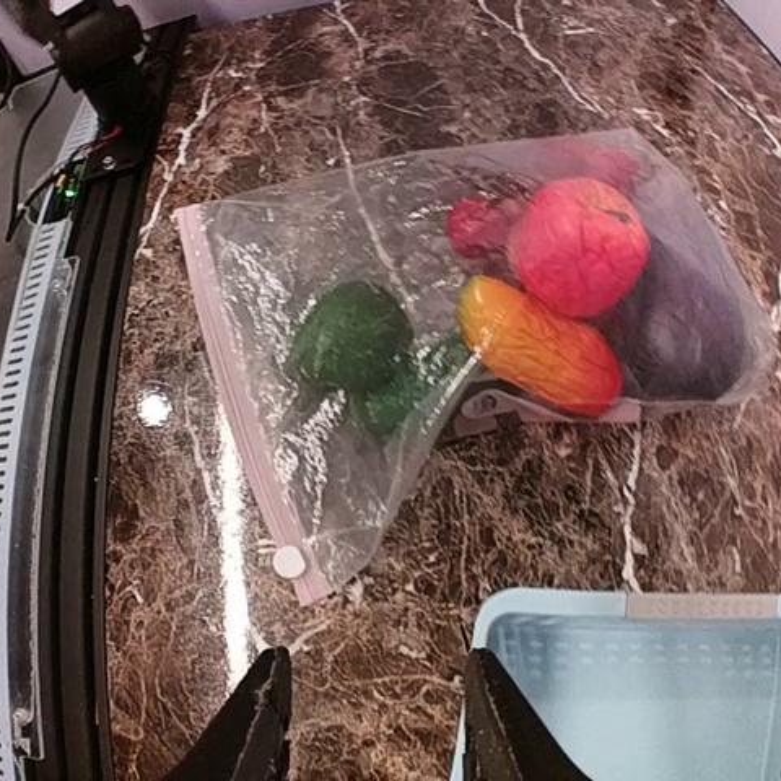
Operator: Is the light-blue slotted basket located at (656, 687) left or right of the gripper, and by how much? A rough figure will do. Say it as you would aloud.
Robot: Six inches right
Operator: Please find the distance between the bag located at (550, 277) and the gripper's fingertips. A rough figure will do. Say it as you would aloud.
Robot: Eight inches
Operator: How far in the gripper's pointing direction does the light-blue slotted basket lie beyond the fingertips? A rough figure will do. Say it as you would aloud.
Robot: Four inches
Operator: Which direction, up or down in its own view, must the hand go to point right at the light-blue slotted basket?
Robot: Down
